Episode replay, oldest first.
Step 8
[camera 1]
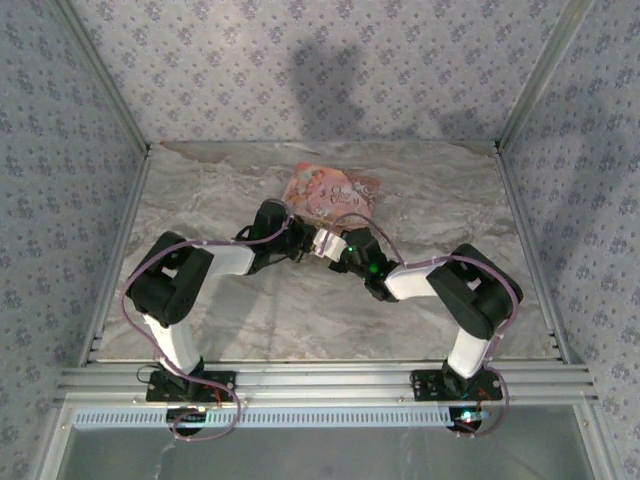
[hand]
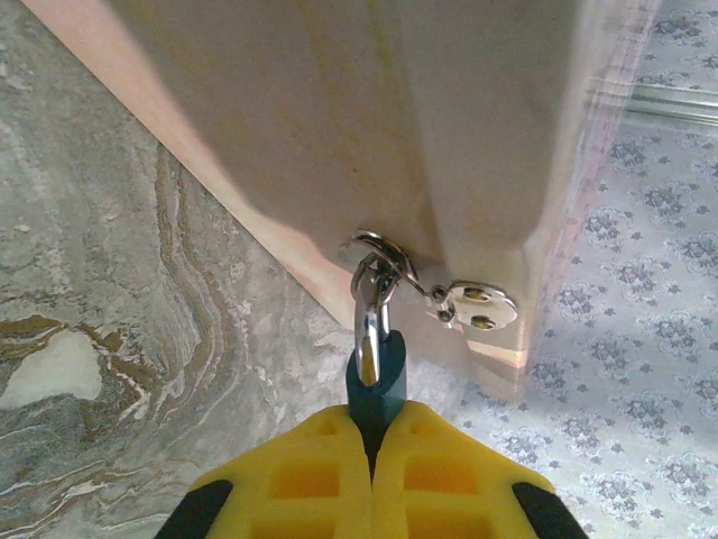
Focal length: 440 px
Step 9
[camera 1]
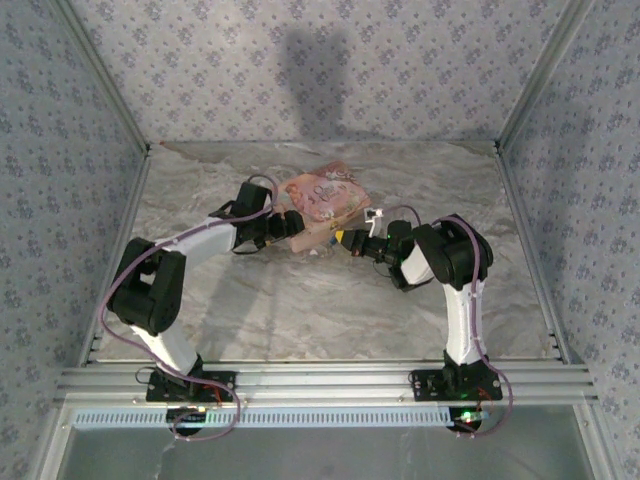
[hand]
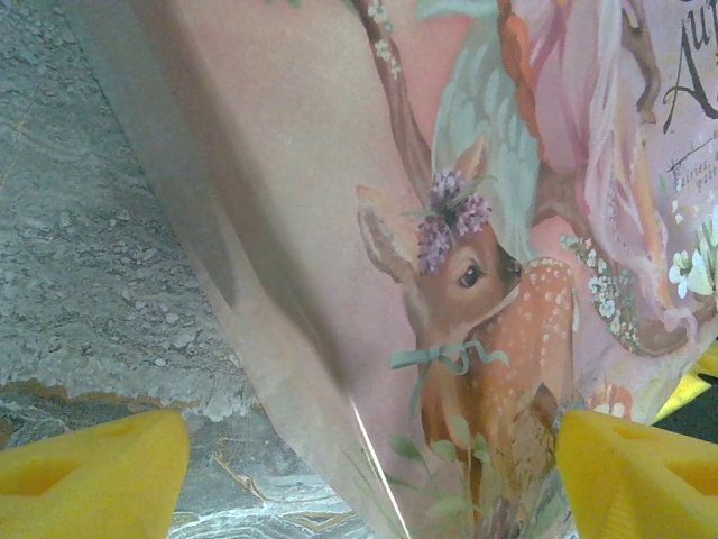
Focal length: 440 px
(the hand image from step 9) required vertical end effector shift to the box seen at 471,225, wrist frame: Up by 0.046 m.
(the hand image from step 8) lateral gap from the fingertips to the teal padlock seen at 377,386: Right by 0.001 m.
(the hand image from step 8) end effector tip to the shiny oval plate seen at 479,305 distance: 0.037 m.
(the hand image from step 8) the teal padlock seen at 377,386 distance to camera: 0.081 m.
